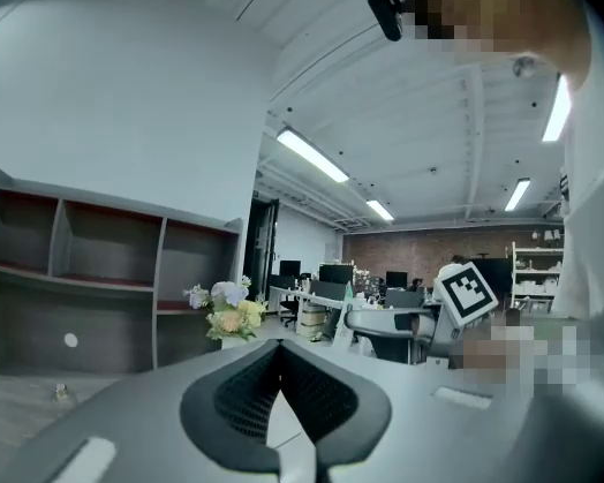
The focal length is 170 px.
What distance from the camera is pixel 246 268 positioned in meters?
3.612

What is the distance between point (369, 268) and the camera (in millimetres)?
4840

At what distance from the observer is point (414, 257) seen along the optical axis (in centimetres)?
421.6

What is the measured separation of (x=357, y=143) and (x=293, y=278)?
2.356 meters

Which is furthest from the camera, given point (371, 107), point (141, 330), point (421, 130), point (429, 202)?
point (429, 202)

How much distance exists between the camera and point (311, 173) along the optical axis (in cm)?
292.3

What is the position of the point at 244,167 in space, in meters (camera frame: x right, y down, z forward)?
(-0.252, -0.342, 0.740)

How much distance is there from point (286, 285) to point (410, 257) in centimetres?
335.1

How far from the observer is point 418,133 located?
69.42 inches

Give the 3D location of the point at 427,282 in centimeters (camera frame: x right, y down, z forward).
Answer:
(315.9, 97.9, 390.3)

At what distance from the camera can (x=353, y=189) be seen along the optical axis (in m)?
3.046

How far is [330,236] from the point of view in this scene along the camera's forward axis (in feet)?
17.066

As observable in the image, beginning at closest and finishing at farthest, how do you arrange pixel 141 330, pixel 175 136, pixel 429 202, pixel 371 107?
pixel 141 330, pixel 175 136, pixel 371 107, pixel 429 202

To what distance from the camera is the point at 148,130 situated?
0.432m

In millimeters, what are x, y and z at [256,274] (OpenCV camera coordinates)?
(-922, 682, 3412)

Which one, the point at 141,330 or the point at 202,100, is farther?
the point at 202,100

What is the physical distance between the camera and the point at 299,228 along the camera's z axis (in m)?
4.338

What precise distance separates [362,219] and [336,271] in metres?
2.543

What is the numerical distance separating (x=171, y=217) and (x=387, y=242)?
5.083 m

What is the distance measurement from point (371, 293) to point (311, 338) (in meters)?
1.215

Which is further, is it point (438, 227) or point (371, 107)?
point (438, 227)

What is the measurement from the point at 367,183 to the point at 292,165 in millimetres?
1421
